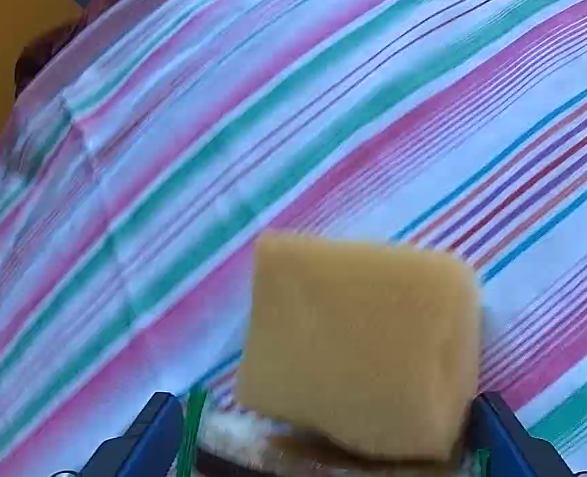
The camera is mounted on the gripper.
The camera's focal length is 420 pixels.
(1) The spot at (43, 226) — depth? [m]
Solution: ~0.253 m
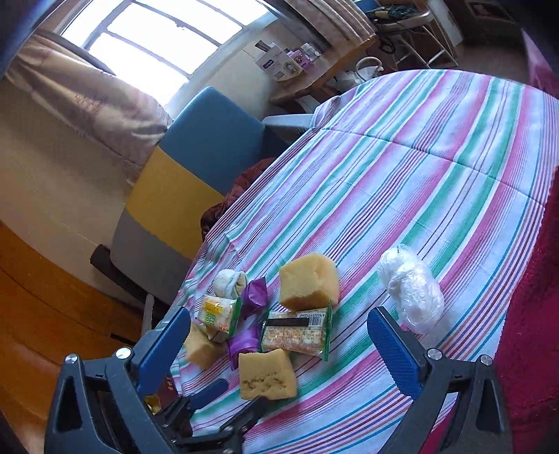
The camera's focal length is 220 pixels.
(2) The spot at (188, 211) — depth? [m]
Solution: ~0.952 m
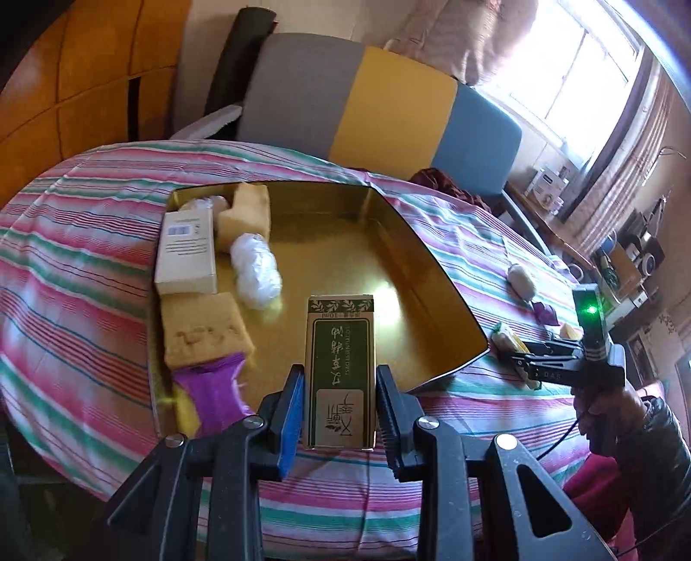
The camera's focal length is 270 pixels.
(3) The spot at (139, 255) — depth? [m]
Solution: ~0.241 m
